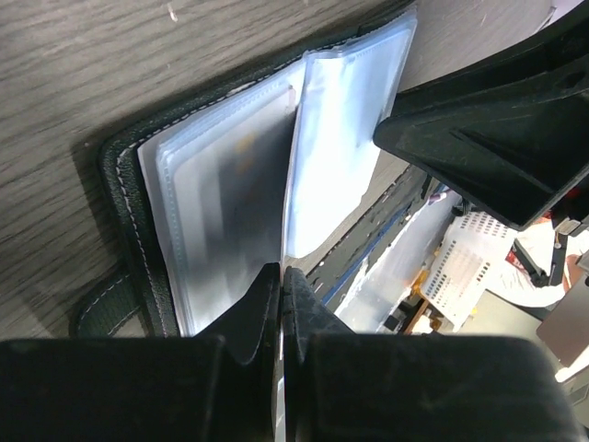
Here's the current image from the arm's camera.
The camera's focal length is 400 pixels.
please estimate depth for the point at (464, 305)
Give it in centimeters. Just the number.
81.3

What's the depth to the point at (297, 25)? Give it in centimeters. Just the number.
12.1

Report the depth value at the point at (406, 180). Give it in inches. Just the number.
13.7

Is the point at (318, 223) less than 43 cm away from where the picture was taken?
yes

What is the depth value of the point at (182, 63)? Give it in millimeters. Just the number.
93

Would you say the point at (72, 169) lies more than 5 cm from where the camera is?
yes

